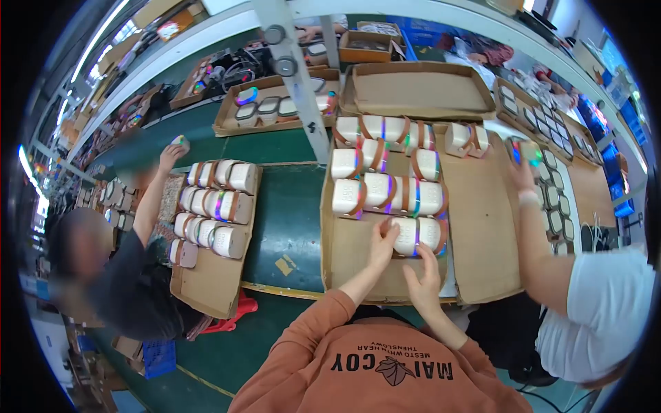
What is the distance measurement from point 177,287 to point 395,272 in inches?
29.30

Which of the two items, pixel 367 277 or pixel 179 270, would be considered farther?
pixel 179 270

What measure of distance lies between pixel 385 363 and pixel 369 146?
1.589 ft

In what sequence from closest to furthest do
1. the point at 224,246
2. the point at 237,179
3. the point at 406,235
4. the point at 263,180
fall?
the point at 406,235
the point at 224,246
the point at 237,179
the point at 263,180

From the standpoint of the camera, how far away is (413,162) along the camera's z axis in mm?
502

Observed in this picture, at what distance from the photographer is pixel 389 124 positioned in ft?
1.81

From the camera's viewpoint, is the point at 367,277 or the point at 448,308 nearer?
the point at 367,277

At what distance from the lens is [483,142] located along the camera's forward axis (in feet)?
1.66

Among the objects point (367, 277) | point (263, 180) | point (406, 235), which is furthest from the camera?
point (263, 180)

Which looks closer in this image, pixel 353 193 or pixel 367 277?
pixel 367 277

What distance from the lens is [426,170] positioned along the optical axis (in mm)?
498

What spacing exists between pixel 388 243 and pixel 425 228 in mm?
108

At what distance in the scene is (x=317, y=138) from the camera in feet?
1.72

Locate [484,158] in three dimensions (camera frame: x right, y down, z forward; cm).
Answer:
(50.1, -20.0, 57.8)

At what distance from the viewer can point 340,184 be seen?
509 millimetres

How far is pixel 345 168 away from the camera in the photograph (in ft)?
1.70

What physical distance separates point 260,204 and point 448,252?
58.0 centimetres

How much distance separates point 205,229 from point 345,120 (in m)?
0.53

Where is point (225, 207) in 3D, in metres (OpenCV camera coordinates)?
(-0.333, -0.029, 0.563)

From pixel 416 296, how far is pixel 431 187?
0.888 feet

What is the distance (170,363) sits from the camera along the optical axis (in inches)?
39.65

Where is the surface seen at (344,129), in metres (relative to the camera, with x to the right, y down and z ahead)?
(0.016, -0.238, 0.546)

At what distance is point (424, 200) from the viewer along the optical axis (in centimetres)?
48.4
